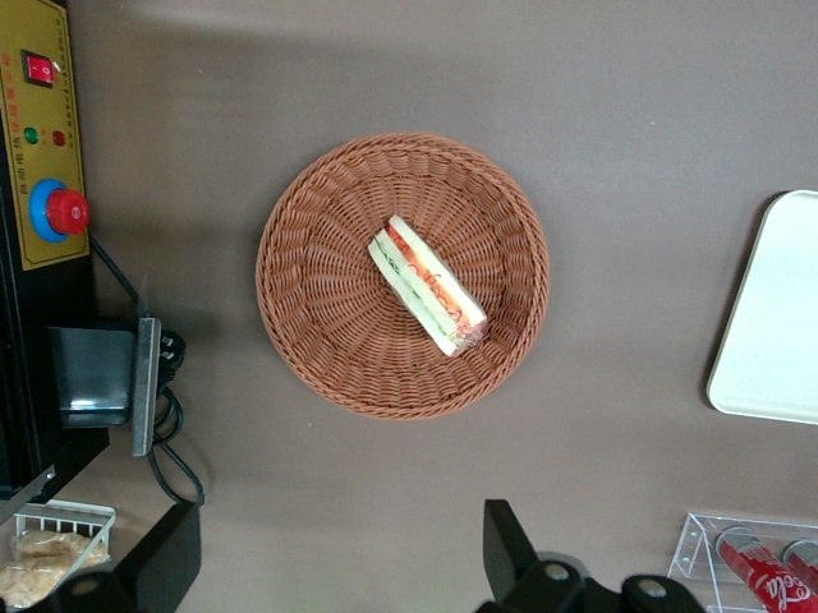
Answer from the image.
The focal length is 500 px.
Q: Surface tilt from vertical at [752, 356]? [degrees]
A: 89
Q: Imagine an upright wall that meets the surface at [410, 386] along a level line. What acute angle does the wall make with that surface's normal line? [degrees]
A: 55
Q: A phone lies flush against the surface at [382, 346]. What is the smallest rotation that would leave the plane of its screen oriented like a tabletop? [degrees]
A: 1
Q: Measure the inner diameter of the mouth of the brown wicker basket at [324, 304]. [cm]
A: 27.3
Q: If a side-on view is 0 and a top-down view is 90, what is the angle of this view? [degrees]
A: 76
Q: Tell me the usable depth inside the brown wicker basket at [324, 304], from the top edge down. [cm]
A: 4.5
